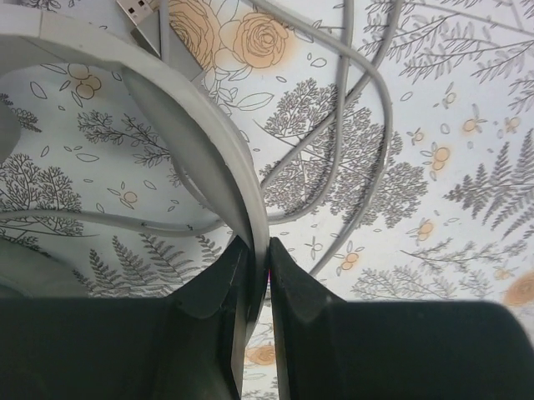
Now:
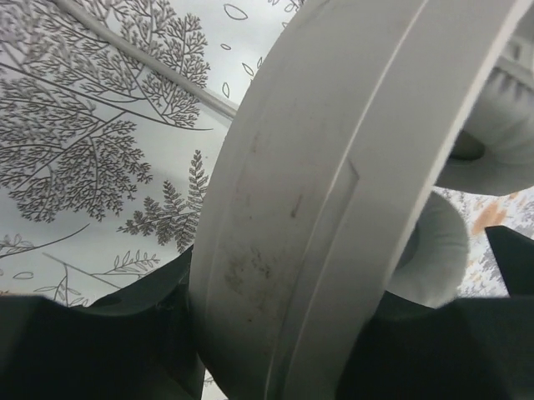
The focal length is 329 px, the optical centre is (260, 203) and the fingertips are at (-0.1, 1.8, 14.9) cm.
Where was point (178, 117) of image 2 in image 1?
[67, 229]
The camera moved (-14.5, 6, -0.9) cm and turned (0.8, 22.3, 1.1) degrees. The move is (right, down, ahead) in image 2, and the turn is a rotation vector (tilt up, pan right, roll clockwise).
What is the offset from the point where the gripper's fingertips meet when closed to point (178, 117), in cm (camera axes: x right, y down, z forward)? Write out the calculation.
Same point in image 1: (67, 229)
Lens distortion: small
Corrected for the turn = (67, 229) rotated by (-0.8, -22.3, -1.1) degrees = (-171, 253)
Parallax in x = -171 − 178 = -349 px
Pixels from centre = -171 − 260 = -431 px
Depth = (focal length × move right − pixels from centre × move ahead) / parallax = (329 × (-14.5) − (-431) × (-0.9)) / (-349) = (-4770.5 − 387.9) / (-349) = -5158.4 / (-349) = 14.8 cm
Right of the camera = (x − centre x) × depth / focal length = (178 − 260) × 14.8 / 329 = -3.7 cm
Down from the camera = (y − centre y) × depth / focal length = (117 − 203) × 14.8 / 329 = -3.9 cm
From the fingertips = (right, down, depth) − fingertips = (-3.7, -3.9, 14.8) − (-0.1, 1.8, 14.9) = (-3.6, -5.7, -0.1) cm
Would the fingertips close on that exact spot? no
